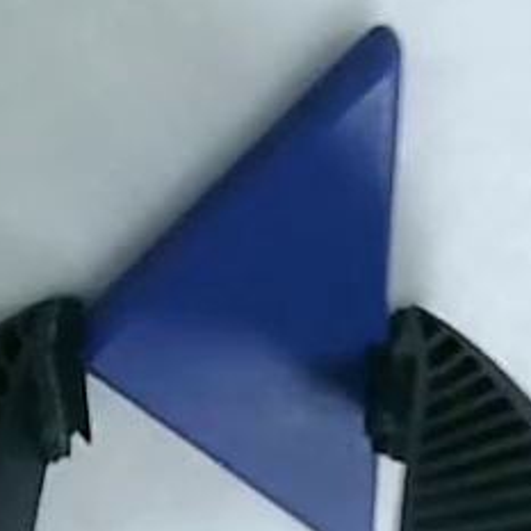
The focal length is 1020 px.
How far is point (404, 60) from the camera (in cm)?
12.0
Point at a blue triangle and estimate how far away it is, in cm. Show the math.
Location: (240, 331)
Opposite edges: (123, 277), (386, 294)
Span in the image = √((386 − 123)² + (294 − 277)²) = 264 px
Real span ≈ 3.1 cm
Depth = focal length × real span / span in the image = 1020 × 3.1 / 264 = 12.0 cm
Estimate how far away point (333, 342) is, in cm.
12.1
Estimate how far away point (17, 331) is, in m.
0.117
